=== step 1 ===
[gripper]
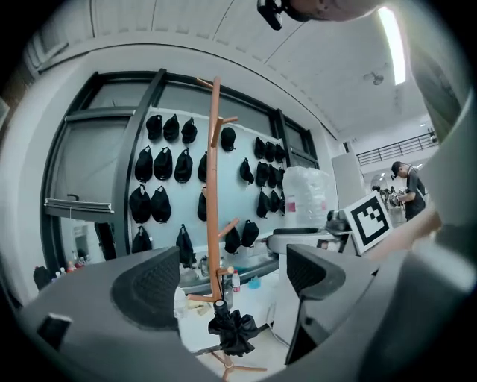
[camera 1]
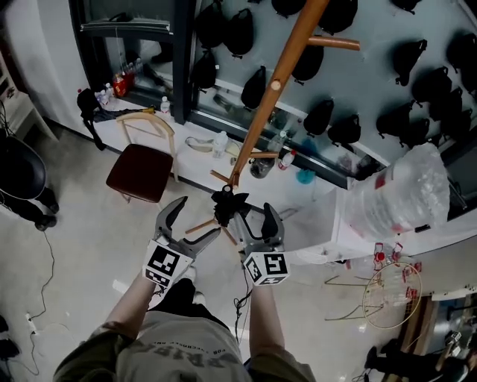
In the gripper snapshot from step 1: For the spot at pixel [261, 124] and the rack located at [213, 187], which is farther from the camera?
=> I'd go with the spot at pixel [261, 124].
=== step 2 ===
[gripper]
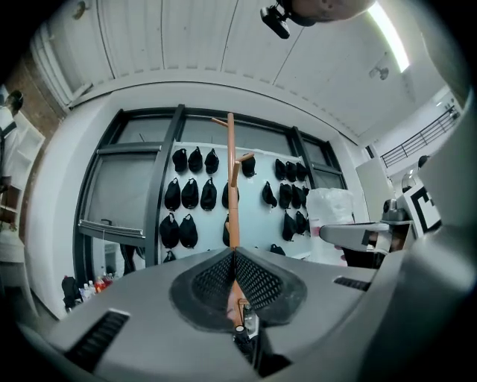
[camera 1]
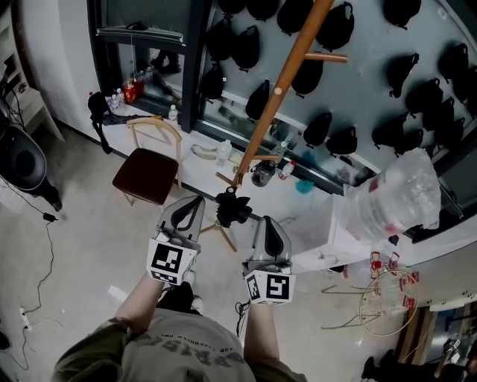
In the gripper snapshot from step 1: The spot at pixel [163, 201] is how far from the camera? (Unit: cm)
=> Roughly 67 centimeters from the viewpoint.
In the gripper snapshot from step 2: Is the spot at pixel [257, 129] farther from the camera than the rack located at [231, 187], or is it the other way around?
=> The spot at pixel [257, 129] is further.
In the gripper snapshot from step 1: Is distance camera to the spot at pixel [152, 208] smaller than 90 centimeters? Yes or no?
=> Yes
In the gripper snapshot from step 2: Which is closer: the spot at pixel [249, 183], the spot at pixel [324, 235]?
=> the spot at pixel [324, 235]
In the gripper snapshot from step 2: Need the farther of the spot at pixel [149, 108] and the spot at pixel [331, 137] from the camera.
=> Farther: the spot at pixel [331, 137]
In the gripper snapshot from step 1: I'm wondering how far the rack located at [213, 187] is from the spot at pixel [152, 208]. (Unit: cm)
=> I get 60 centimeters.
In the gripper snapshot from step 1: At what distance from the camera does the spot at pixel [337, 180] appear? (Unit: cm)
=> It's about 150 centimeters away.
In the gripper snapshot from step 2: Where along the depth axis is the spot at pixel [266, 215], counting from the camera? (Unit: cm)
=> It's about 103 centimeters away.
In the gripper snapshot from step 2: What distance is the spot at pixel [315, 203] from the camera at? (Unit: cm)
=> Somewhere near 58 centimeters.
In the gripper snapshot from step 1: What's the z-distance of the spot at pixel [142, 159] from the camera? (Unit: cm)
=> Its depth is about 63 centimeters.
